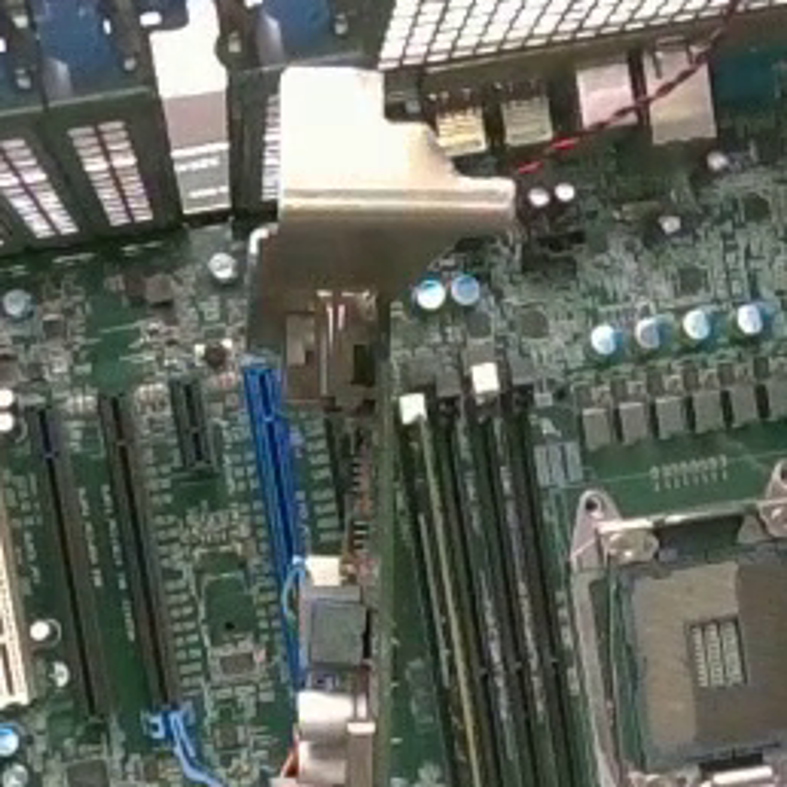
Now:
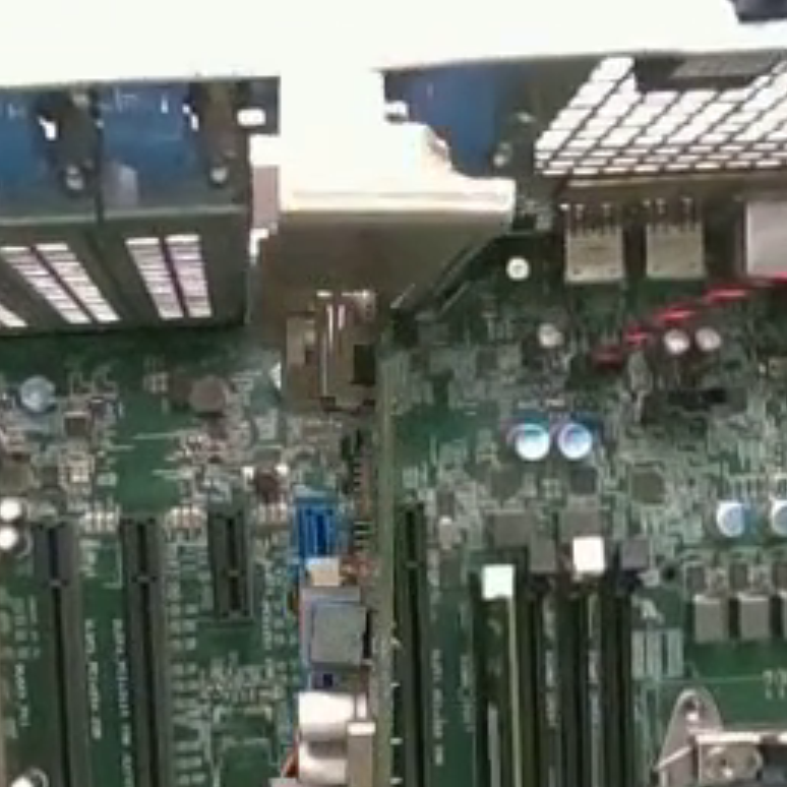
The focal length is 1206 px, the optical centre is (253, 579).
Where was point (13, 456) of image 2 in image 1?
[3, 357]
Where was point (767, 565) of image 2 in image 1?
[642, 379]
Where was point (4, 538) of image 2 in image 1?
[3, 422]
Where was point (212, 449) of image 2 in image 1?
[167, 334]
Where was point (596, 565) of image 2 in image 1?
[492, 385]
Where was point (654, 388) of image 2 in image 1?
[527, 240]
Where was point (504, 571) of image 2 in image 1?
[417, 398]
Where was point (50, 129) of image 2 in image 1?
[1, 44]
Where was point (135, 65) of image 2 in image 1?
out of view
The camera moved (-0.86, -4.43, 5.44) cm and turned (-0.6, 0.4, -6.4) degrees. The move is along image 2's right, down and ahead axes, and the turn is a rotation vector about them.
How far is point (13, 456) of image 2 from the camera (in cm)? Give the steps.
Same point in image 1: (3, 357)
Lens distortion: small
With the camera's turn undone = (3, 357) rotated by (0.6, -0.4, 6.4) degrees = (21, 317)
Disparity in y = 317 - 456 = -139 px
Pixels from centre = 317 - 579 = -262 px
Depth = (focal length * move down - pixels from centre * move ahead) / disparity = (1206 * (-4.43) - (-262) * 5.44) / (-139) = (-5342.58 - (-1425.28)) / (-139) = -3917.3 / (-139) = 28.2 cm
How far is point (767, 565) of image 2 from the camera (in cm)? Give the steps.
Same point in image 1: (642, 379)
Lens distortion: small
With the camera's turn undone = (642, 379) rotated by (0.6, -0.4, 6.4) degrees = (654, 411)
Disparity in y = 411 - 565 = -154 px
Pixels from centre = 411 - 579 = -168 px
Depth = (focal length * move down - pixels from centre * move ahead) / disparity = (1206 * (-4.43) - (-168) * 5.44) / (-154) = (-5342.58 - (-913.92)) / (-154) = -4428.66 / (-154) = 28.8 cm
